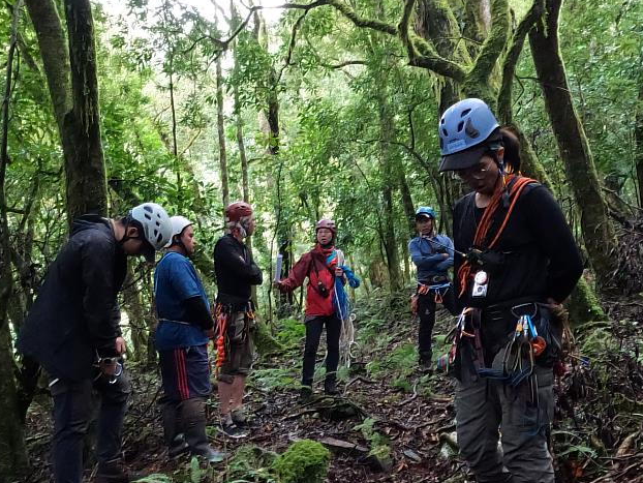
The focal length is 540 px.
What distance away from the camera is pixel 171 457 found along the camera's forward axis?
5.52m

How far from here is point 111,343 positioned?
4.46m

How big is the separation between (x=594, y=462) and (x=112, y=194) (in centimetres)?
715

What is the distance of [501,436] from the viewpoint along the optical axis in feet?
10.4

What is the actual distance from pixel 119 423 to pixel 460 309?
11.0 feet

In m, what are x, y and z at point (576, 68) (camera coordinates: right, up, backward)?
(6.32, 4.27, -13.62)

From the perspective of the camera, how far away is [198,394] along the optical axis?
5319 millimetres

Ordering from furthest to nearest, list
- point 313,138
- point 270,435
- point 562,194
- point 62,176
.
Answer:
point 313,138 > point 562,194 > point 62,176 > point 270,435

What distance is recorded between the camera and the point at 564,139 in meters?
8.57

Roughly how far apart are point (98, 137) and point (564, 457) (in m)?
5.06

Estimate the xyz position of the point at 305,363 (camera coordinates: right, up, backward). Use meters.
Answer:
(-0.22, -1.66, -7.29)

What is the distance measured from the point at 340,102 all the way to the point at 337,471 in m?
18.4

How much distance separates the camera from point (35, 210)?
289 inches

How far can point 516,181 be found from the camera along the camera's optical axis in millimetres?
3227

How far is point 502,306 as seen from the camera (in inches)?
127

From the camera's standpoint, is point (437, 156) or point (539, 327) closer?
point (539, 327)

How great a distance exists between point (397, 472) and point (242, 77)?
8.00 m

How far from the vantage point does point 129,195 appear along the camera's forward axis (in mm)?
8431

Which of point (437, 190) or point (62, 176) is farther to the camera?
point (437, 190)

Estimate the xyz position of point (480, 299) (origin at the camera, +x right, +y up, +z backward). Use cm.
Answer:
(98, -36, -332)

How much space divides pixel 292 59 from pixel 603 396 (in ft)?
31.4

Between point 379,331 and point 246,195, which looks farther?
point 246,195

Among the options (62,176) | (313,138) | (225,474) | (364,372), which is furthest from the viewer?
(313,138)
